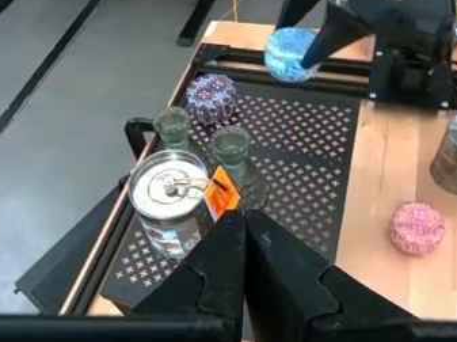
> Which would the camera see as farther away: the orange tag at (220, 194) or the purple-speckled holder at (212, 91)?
the purple-speckled holder
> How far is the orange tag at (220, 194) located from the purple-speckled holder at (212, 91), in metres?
0.178 m
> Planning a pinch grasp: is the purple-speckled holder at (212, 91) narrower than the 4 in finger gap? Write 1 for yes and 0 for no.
1
